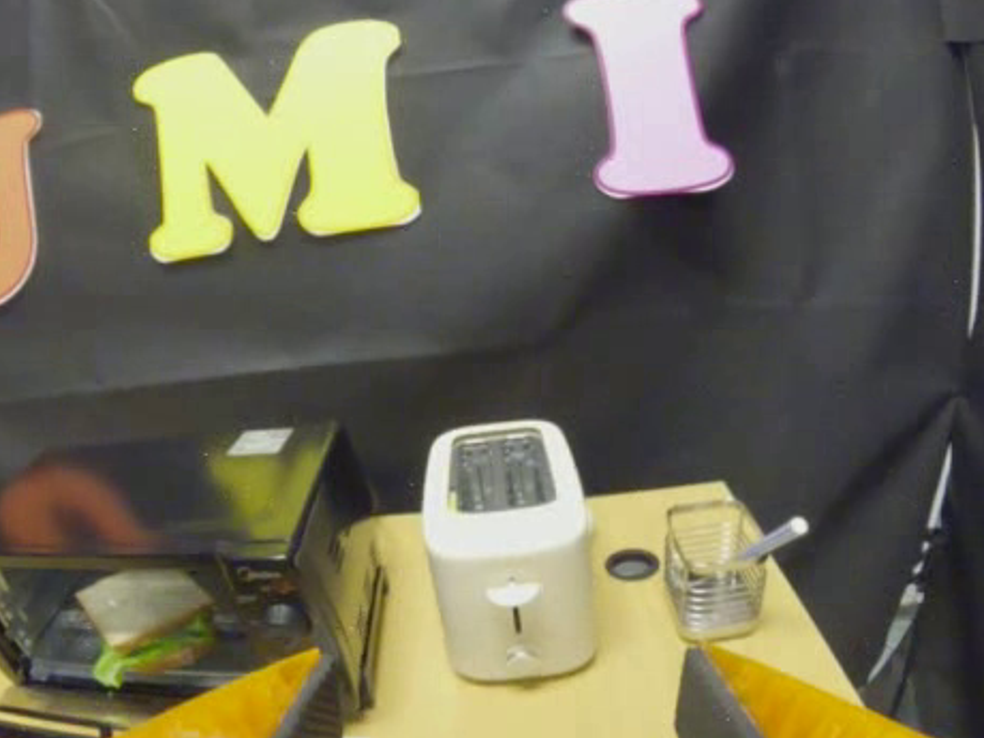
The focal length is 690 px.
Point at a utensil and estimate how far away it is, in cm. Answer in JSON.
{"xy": [779, 540], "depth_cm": 48.8}
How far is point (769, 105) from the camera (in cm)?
73.4
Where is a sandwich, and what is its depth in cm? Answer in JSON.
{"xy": [146, 617], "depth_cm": 54.3}
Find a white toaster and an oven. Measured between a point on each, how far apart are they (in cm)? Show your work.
White toaster: pixel (508, 552), depth ≈ 47.2 cm
Oven: pixel (150, 497), depth ≈ 51.2 cm
Offset across the image ≈ 29.0 cm
Depth offset = 51.2 - 47.2 = 4.0 cm
Total distance = sqrt(offset across the image^2 + depth offset^2) = sqrt(29.0^2 + 4.0^2) = 29.3 cm
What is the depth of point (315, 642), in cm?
44.9
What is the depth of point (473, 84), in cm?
74.8
